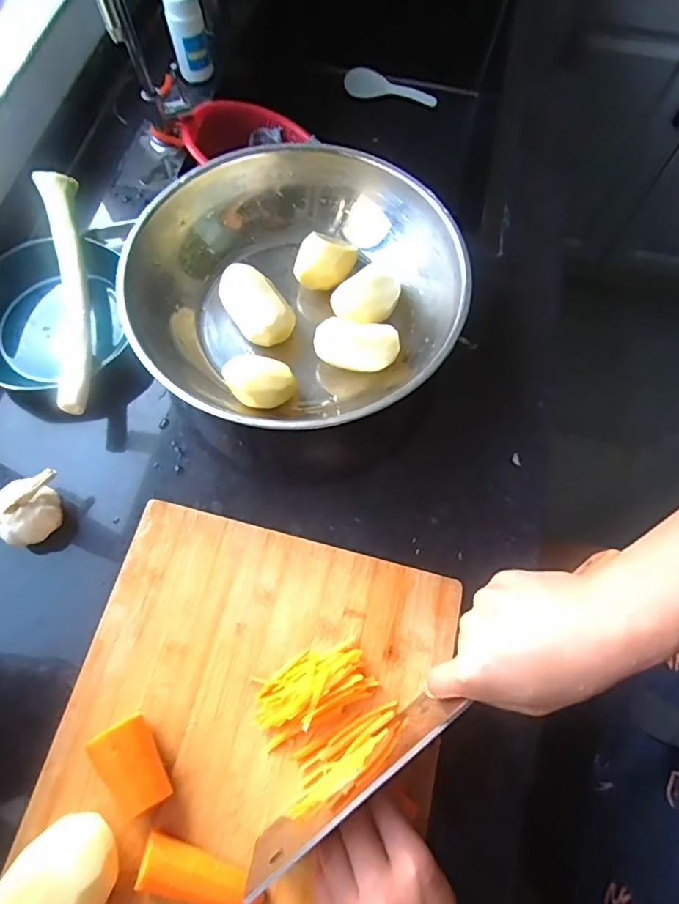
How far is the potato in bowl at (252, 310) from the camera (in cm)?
51.6
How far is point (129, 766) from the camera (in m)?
0.343
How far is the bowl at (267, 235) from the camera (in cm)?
50.9
